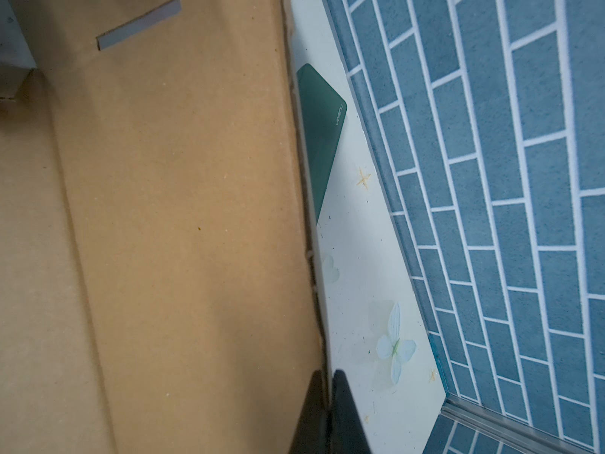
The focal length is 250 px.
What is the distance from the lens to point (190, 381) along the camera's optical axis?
0.462ft

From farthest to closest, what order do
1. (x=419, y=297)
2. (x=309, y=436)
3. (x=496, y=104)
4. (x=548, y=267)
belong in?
(x=419, y=297), (x=548, y=267), (x=496, y=104), (x=309, y=436)

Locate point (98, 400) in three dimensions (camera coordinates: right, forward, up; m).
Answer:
(-0.124, 0.164, -0.099)

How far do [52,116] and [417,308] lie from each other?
1.602 ft

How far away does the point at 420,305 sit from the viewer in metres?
0.483

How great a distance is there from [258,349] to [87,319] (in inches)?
4.52

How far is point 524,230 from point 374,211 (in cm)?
19.0

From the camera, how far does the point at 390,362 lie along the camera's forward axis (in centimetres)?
38.4

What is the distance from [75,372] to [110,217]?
0.091 meters

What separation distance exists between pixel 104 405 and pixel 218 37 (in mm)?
204

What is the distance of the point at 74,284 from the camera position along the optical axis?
6.51 inches

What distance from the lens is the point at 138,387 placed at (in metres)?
0.153

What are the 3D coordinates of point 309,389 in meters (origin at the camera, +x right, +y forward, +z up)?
(0.003, 0.082, -0.050)

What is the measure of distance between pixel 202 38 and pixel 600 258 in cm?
41.8

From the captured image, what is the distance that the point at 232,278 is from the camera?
0.129m

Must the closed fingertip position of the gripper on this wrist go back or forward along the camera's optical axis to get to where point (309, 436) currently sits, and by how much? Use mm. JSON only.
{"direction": "back", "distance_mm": 28}

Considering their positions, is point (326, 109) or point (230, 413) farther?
point (326, 109)

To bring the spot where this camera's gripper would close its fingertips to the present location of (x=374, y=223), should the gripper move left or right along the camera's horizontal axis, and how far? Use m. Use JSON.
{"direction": "right", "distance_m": 0.103}

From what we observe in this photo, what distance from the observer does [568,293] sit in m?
0.291

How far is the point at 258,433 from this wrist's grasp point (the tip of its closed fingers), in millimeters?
64

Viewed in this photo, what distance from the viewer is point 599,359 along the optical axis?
29.3cm

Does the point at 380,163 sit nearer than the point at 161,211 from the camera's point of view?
No

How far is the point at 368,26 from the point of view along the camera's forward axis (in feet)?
1.127

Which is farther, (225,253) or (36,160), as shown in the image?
(36,160)

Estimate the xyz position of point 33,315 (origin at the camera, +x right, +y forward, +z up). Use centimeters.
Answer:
(-15.2, 15.9, -4.7)

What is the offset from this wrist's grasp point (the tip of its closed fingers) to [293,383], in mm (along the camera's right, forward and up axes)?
(-11, 29, -16)

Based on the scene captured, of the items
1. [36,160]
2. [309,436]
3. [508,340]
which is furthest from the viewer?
[508,340]
